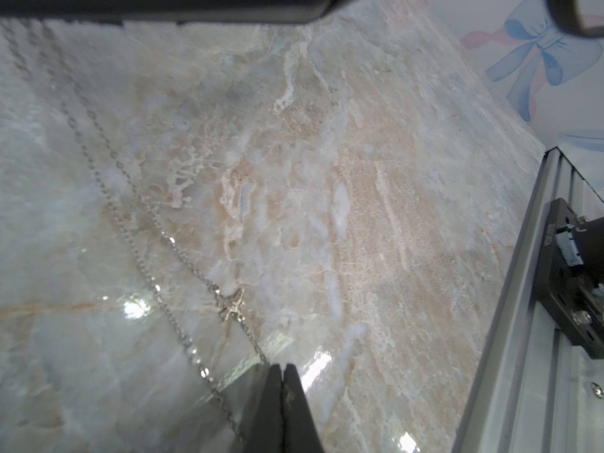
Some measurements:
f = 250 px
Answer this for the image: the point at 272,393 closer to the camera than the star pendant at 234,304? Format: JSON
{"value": true}
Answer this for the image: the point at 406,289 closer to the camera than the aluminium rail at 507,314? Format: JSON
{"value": true}
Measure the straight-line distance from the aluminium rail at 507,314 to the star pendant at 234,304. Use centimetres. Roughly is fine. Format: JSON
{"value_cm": 20}
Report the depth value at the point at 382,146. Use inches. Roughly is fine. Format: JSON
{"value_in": 8}
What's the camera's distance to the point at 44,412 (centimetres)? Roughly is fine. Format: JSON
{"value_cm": 6}
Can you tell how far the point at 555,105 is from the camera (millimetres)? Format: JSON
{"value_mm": 460}
